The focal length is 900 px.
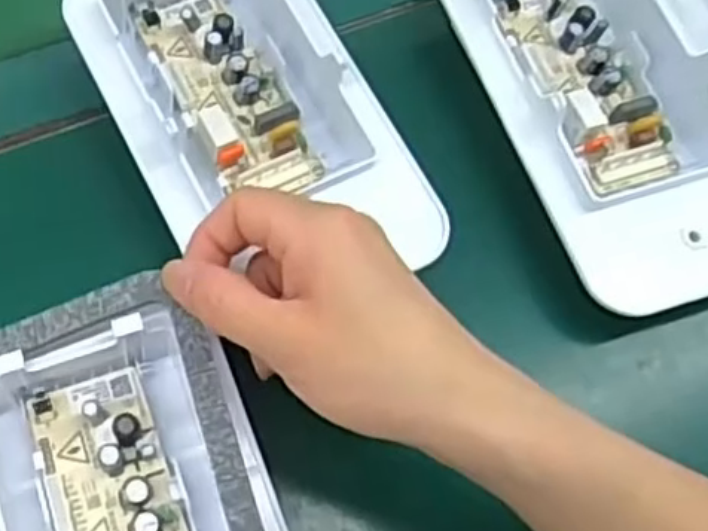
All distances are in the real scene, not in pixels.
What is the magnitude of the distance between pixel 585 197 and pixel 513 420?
0.138m

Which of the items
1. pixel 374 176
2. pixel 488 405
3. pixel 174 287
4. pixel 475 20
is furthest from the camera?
pixel 475 20

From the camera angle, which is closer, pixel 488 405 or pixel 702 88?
pixel 488 405

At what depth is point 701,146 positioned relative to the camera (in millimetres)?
416

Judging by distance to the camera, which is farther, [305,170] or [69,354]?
[305,170]

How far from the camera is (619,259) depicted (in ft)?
1.228

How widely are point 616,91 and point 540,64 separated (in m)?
0.039

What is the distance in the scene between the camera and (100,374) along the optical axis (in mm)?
330

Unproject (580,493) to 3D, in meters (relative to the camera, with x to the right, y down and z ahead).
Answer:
(0.063, 0.064, 0.278)

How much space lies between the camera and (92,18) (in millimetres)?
361

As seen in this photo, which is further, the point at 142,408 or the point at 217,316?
the point at 142,408

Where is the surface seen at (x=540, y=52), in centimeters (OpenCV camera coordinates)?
(8.4, -9.7, 42.1)

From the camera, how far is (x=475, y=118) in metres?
0.400

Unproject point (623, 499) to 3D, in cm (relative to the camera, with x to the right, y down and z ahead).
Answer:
(7.5, 6.6, 27.9)

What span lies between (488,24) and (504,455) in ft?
0.681

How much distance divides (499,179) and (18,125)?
20.6 centimetres

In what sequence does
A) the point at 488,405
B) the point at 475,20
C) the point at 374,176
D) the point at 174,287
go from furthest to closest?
the point at 475,20, the point at 374,176, the point at 174,287, the point at 488,405

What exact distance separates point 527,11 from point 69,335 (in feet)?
0.865

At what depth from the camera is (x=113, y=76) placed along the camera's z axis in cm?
35.9

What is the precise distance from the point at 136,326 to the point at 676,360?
0.219 meters

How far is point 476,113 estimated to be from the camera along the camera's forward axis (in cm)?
40.0

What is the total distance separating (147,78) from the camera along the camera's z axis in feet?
1.251

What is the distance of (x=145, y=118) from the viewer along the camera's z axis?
35.3 cm
